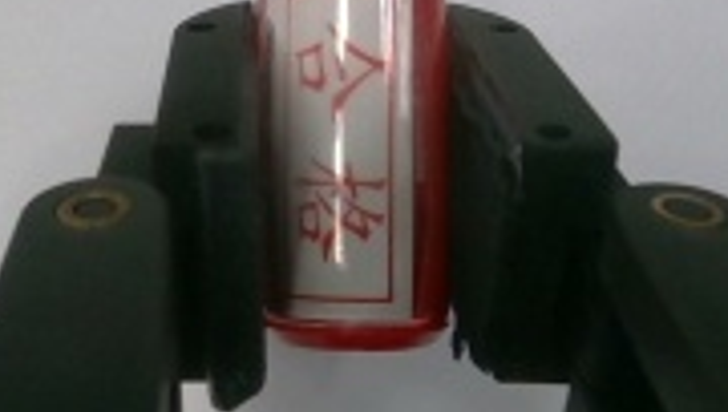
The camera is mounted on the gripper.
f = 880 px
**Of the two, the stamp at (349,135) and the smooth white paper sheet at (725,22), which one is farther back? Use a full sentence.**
Given the stamp at (349,135) and the smooth white paper sheet at (725,22), the farther one from the lens is the smooth white paper sheet.

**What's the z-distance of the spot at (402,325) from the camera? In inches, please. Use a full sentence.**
From the viewpoint of this photo, the spot at (402,325) is 3.9in away.

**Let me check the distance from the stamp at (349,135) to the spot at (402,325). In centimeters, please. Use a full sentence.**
The segment joining the stamp at (349,135) and the spot at (402,325) has a length of 2.2cm.

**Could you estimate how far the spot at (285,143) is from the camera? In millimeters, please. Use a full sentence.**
The depth of the spot at (285,143) is 100mm.

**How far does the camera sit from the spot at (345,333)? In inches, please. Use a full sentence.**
In camera coordinates, the spot at (345,333) has a depth of 3.9in.

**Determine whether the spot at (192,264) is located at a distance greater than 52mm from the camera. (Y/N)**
Y.

